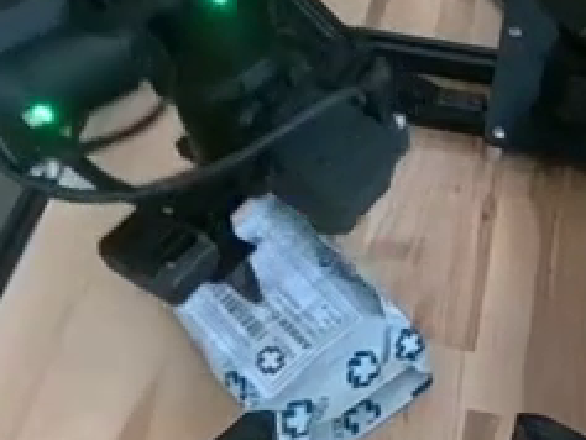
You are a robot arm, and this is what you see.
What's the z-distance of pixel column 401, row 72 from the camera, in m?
0.620

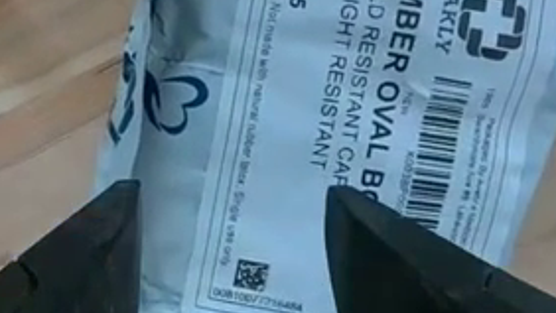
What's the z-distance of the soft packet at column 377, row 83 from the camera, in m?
0.151

